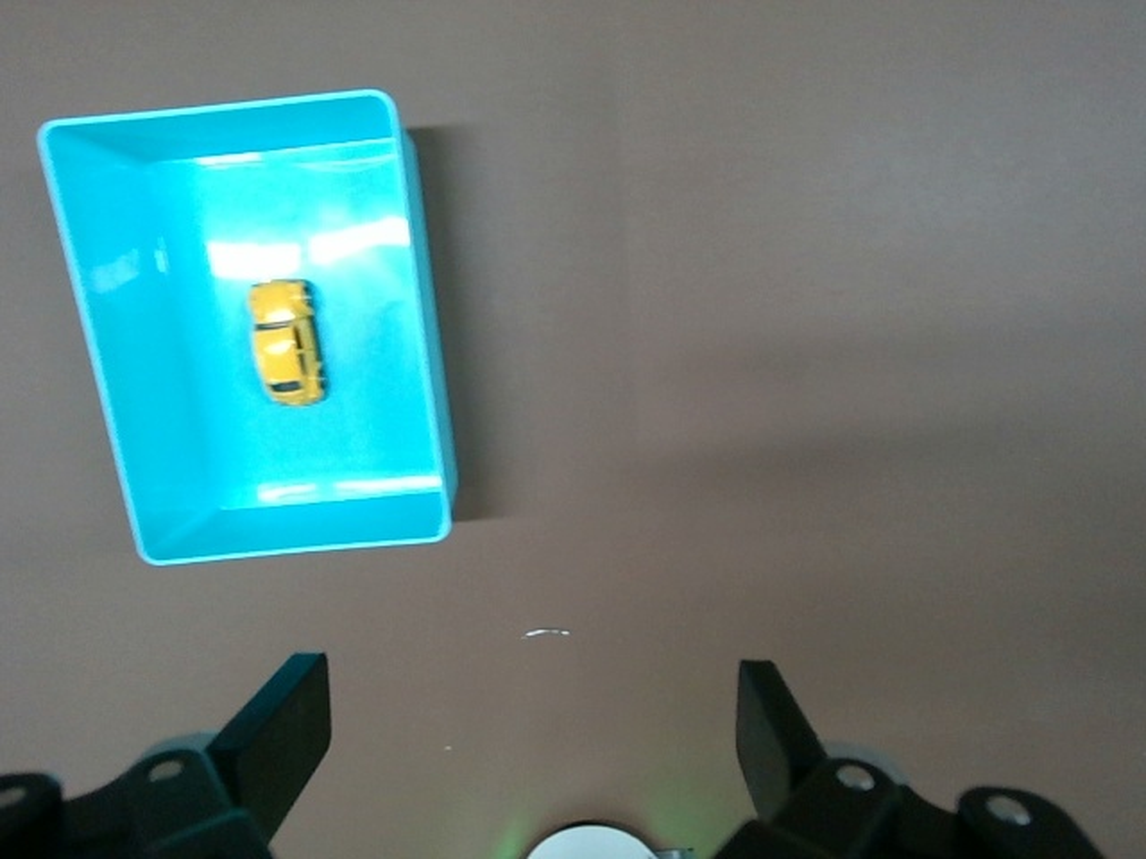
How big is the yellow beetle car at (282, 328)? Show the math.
True size ~ 10.0 cm
Edge pixels: (275, 282), (294, 404)
Size in the image = sqrt((294 - 275)**2 + (404 - 282)**2) = 123 px
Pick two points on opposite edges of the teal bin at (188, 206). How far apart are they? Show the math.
True size ~ 32.2 cm
Edge pixels: (222, 106), (279, 551)
Size in the image = sqrt((279 - 222)**2 + (551 - 106)**2) = 449 px
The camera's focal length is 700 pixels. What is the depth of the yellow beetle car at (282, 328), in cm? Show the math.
Distance from the camera = focal length * true size / size in the image = 700 * 10.0 / 123 = 56.9 cm
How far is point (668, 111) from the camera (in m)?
0.555
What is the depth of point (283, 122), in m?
0.496
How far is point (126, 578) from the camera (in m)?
0.637
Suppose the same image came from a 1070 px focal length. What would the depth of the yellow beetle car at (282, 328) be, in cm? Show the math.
Distance from the camera = focal length * true size / size in the image = 1070 * 10.0 / 123 = 87.0 cm
